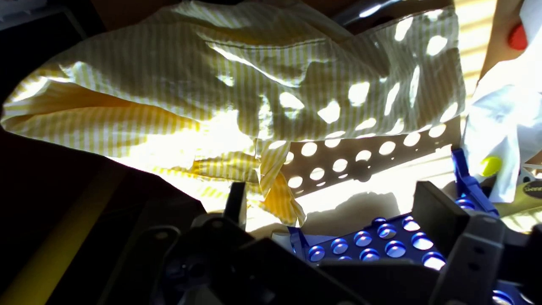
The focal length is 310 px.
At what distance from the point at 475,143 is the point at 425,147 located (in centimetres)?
6.5

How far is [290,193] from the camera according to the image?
0.43 meters

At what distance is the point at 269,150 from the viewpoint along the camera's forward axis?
0.40 metres

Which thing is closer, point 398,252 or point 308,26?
point 308,26

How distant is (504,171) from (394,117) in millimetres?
218

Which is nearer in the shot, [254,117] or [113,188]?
[254,117]

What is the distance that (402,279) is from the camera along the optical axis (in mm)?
89

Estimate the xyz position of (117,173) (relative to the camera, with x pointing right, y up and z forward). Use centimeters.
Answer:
(-42.4, -5.2, 84.3)

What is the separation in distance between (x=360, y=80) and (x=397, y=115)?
0.245 feet

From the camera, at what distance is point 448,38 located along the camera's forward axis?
35.0cm

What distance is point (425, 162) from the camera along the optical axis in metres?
0.46

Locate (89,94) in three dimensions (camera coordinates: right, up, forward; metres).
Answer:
(-0.182, 0.060, 0.308)

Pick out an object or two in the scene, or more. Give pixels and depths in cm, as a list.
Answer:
- yellow towel [250,89]: 33.6 cm

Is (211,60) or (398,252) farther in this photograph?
(398,252)

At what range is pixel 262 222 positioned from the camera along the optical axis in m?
0.49

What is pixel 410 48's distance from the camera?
35.3cm

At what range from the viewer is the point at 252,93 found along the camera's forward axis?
1.107 ft

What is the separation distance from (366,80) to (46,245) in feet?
2.17
